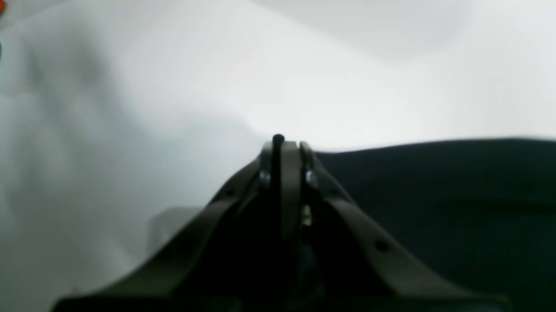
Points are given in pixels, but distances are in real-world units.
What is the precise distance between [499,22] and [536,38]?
0.079 ft

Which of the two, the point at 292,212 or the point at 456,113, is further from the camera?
the point at 456,113

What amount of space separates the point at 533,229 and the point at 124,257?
25.4 cm

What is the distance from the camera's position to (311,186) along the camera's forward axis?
9.2 centimetres

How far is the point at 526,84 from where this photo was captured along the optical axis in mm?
142

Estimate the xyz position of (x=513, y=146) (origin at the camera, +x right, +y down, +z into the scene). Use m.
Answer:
(0.142, -0.006, 0.139)

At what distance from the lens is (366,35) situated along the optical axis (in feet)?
0.527

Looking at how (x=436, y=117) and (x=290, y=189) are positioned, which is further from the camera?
(x=436, y=117)

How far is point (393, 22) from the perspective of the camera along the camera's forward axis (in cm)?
16.0

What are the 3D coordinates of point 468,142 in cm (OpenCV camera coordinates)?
(11.7, -0.8, 14.2)

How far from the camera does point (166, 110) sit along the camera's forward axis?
16.6 cm

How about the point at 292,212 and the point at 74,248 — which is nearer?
the point at 292,212

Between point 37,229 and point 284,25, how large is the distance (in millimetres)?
220

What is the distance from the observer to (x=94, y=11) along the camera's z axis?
0.187m

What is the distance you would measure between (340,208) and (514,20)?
0.612 feet

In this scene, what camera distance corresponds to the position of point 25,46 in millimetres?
188

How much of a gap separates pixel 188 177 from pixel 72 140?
0.090 metres

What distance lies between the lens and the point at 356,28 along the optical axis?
16.2 cm

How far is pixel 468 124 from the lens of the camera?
143 mm

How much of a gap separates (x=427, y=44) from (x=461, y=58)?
0.023 meters

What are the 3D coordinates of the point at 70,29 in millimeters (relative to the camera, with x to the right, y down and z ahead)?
(-161, -98, 186)
